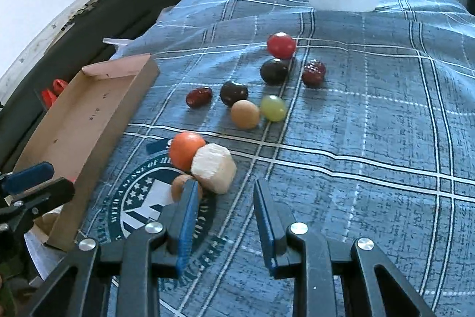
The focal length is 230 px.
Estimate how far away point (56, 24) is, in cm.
97.2
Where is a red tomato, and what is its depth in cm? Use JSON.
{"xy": [280, 44], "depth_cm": 23.5}
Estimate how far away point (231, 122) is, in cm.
21.9
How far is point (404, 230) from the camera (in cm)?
10.2
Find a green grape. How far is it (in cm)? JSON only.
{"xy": [272, 106], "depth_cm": 19.0}
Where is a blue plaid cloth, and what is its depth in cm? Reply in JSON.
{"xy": [402, 154], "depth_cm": 13.3}
